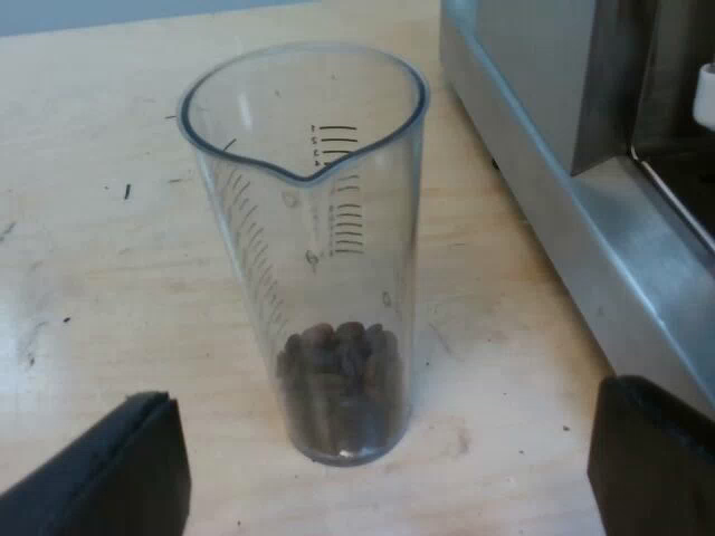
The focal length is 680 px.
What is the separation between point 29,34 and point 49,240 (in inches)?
9.41

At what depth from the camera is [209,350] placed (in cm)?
24.3

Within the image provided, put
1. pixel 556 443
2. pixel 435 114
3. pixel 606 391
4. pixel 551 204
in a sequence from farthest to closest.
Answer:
1. pixel 435 114
2. pixel 551 204
3. pixel 556 443
4. pixel 606 391

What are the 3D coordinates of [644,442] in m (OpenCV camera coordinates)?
(0.040, 0.023, 0.098)

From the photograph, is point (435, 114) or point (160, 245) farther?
point (435, 114)

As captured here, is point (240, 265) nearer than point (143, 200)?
Yes

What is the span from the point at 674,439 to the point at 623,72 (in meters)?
0.144

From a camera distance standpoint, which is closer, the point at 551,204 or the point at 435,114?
the point at 551,204

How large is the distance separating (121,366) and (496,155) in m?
0.171

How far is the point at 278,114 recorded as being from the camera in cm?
16.7

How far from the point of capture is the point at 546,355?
0.233 metres

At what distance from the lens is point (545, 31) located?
22.8 cm

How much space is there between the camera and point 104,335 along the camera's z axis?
25.1 centimetres

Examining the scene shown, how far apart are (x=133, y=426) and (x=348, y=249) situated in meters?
0.058

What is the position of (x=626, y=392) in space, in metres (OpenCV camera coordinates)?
(0.040, 0.017, 0.106)

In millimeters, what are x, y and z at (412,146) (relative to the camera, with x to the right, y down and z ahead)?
(9, -28, 136)

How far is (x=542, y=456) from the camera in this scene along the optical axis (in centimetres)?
20.5

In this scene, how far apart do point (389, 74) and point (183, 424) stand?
13.1 cm

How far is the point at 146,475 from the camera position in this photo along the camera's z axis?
10.3cm

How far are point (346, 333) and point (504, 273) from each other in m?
0.119

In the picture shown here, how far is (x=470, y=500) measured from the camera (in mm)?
196

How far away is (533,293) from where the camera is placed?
0.838 ft

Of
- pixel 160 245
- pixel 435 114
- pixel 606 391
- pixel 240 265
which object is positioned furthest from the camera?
pixel 435 114
